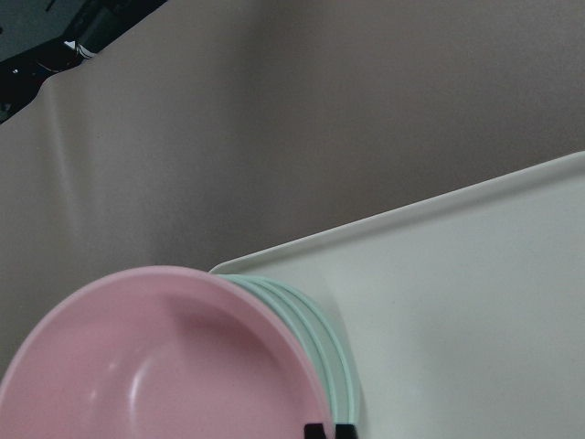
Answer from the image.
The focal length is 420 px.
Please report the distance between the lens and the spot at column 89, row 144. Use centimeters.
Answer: 45.4cm
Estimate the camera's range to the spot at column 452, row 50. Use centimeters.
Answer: 27.8cm
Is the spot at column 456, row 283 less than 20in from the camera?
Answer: yes
